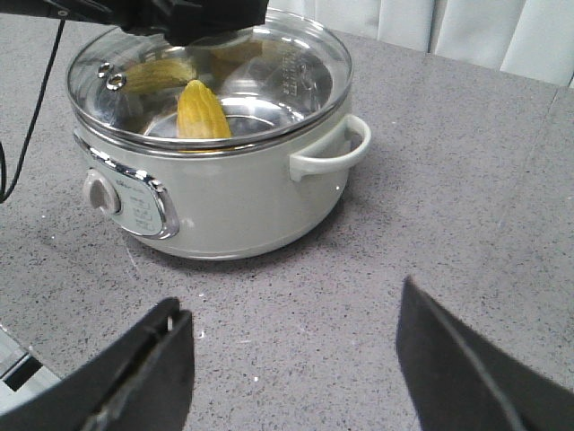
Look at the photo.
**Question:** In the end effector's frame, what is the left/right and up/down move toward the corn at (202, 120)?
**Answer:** left: 80 millimeters and up: 2 millimeters

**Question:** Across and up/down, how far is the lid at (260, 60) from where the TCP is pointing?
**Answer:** left: 31 millimeters and up: 50 millimeters

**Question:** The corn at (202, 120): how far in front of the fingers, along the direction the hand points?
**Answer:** 304 millimeters

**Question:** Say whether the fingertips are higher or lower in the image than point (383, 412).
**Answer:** higher

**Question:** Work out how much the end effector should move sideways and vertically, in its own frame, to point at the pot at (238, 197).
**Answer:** left: 39 millimeters and down: 39 millimeters

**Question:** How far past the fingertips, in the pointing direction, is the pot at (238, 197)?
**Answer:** 212 millimeters

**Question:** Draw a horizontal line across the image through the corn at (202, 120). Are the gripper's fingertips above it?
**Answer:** no

